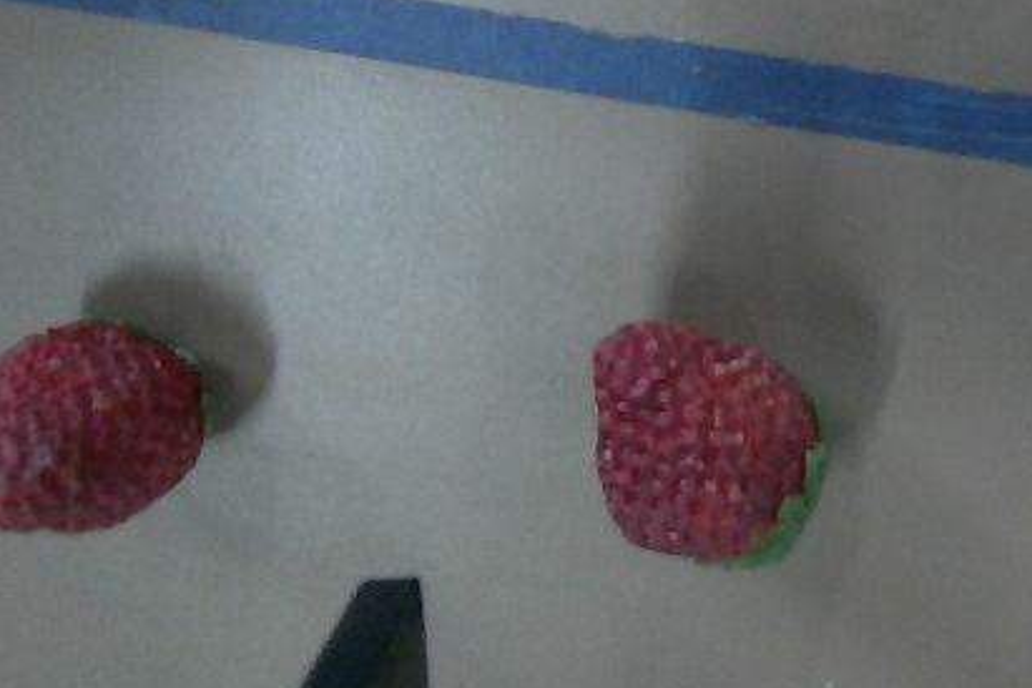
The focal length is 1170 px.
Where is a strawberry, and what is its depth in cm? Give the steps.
Pixel: (91, 428)
Endpoints: (89, 322), (89, 528)
Size in pixels = 528 - 322 = 206 px
True size ≈ 3.0 cm
Distance from the camera = focal length * true size / size in pixels = 1170 * 3.0 / 206 = 17.0 cm
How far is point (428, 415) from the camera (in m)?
0.188
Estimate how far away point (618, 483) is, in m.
0.157
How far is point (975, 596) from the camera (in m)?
0.188
